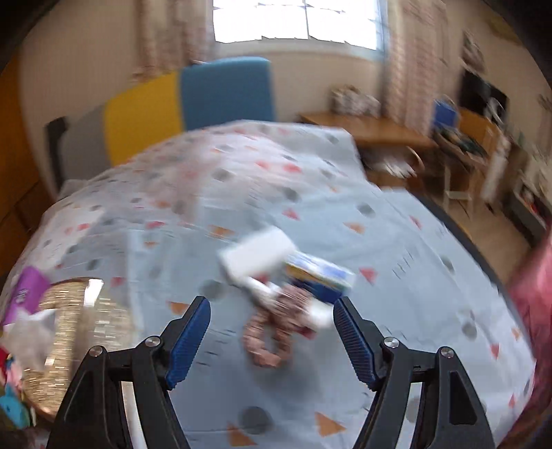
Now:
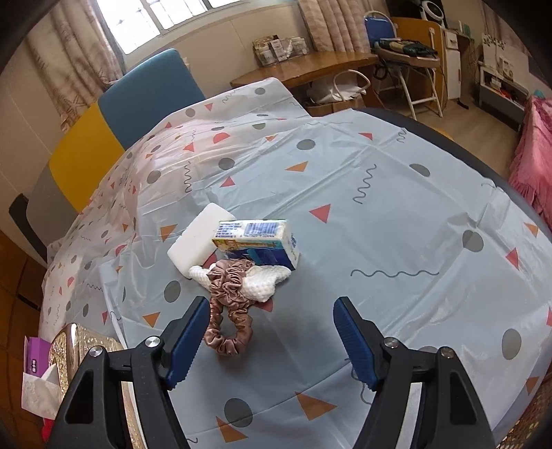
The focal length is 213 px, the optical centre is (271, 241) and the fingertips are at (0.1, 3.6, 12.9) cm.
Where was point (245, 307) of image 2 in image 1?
[292, 330]
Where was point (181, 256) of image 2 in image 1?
[237, 263]
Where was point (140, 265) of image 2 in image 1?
[182, 252]
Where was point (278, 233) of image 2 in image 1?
[349, 281]
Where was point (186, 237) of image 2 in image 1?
[247, 248]
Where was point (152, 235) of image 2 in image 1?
[205, 229]
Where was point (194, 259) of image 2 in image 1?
[251, 271]
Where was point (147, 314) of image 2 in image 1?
[174, 301]
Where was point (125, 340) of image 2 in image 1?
[139, 317]
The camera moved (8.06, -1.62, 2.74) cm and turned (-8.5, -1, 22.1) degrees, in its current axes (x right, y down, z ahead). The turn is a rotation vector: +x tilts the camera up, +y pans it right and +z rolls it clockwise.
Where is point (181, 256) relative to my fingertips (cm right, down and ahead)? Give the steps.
Match in image 1: (237, 263)
Lens distortion: too large to triangulate
Depth ≈ 25.7 cm
Right of the camera ≈ -11.6 cm
Down from the camera ≈ 2.0 cm
From the fingertips = (right, down, depth) - fingertips = (-11.6, 2.0, 25.7) - (0.1, 3.6, 12.9) = (-11.7, -1.6, 12.8) cm
Is that point where the fingertips would close? no
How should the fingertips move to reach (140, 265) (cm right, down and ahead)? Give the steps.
Match in image 1: (182, 252)
Lens distortion: too large to triangulate
Depth ≈ 28.1 cm
Right of the camera ≈ -20.1 cm
Down from the camera ≈ 3.8 cm
From the fingertips = (right, down, depth) - fingertips = (-20.1, 3.8, 28.1) - (0.1, 3.6, 12.9) = (-20.2, 0.2, 15.2) cm
Is that point where the fingertips would close? no
